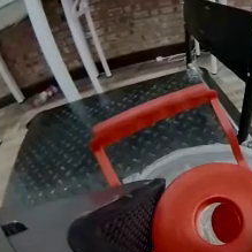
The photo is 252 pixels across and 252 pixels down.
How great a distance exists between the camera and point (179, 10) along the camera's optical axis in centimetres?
110.3

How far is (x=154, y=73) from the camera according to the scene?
1217 millimetres

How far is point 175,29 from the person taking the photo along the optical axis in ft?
3.949

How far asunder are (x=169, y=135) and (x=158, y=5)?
1.041 metres

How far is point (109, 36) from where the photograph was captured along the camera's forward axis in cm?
128.3

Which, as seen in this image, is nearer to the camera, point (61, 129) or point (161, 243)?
point (161, 243)

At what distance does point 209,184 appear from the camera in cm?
7.5

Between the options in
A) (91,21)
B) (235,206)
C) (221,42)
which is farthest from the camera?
(91,21)

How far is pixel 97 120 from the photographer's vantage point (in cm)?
73.1

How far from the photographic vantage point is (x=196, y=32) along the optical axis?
0.477 meters

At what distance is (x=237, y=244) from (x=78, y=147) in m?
0.636

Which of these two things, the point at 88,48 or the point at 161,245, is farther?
the point at 88,48

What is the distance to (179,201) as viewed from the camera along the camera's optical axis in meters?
0.078

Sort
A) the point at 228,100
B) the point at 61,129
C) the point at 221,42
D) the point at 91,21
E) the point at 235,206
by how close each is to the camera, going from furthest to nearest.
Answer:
the point at 91,21
the point at 61,129
the point at 228,100
the point at 221,42
the point at 235,206

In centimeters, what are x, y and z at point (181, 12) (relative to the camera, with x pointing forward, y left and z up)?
(110.8, -33.1, 84.9)

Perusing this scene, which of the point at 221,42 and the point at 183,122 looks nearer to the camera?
the point at 221,42

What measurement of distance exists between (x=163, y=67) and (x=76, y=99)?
2.111 feet

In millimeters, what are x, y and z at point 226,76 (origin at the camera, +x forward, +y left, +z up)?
(912, -586, 304)

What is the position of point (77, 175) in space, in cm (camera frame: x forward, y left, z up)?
(58.0, 15.1, -14.7)

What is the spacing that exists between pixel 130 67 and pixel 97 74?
26.6 centimetres

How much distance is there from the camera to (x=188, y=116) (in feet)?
1.888

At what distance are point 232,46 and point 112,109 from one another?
1.790 ft

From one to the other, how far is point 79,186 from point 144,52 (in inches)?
43.94
